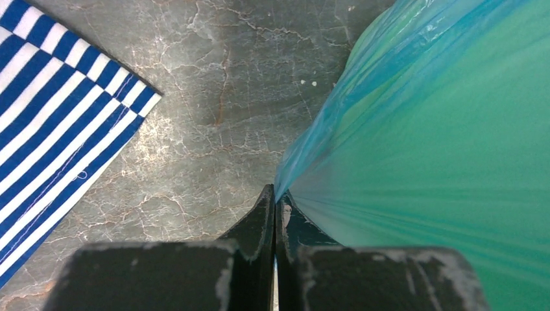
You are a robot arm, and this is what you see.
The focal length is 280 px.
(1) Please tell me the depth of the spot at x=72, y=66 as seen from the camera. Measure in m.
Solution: ~0.129 m
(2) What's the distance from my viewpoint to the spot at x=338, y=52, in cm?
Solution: ~16.2 cm
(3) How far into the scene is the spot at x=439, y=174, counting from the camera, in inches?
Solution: ~8.0 in
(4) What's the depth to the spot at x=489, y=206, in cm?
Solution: ~20.3 cm
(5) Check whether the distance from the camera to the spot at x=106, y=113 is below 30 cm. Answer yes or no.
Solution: Yes
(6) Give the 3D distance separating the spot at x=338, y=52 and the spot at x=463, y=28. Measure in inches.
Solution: ~3.4 in
